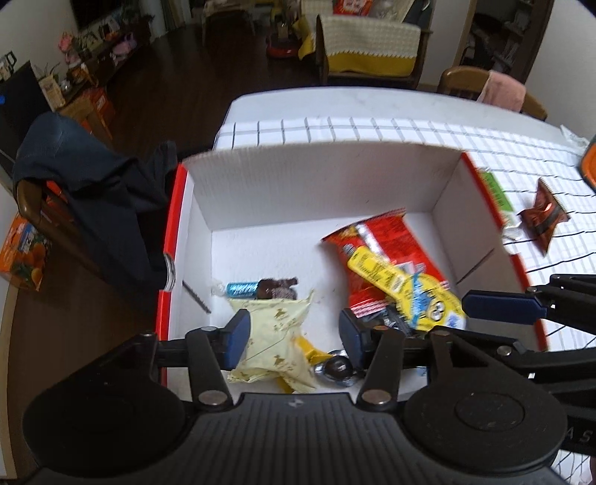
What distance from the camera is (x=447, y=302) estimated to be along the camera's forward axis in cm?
22.0

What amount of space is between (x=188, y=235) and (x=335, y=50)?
1901mm

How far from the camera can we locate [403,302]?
0.216m

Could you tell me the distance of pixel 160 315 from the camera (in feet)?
0.512

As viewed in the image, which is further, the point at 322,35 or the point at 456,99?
the point at 322,35

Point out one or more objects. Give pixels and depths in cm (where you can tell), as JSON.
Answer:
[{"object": "white cardboard box", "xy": [317, 179], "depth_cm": 26.7}, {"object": "brown-red packet", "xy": [544, 216]}, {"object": "orange carton", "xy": [26, 254]}, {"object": "dark garment", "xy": [93, 194], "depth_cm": 54.2}, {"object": "blue candy", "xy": [242, 289], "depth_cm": 26.7}, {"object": "brown wrapper", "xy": [278, 289], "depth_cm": 23.8}]

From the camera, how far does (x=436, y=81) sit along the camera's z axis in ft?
5.864

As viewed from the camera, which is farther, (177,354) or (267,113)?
(267,113)

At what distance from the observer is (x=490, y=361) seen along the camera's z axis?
0.064 m

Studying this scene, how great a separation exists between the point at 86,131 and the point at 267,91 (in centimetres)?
153.7

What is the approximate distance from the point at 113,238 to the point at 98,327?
69.2 cm

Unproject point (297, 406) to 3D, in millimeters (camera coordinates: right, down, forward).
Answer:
(1, 35, 56)

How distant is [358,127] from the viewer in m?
0.416

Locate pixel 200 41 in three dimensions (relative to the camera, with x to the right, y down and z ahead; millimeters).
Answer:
(-1133, -2483, 2527)

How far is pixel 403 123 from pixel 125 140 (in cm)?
187.0

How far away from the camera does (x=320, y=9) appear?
173.9 cm

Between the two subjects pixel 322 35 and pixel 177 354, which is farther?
pixel 322 35

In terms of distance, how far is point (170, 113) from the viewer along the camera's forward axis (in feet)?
5.573
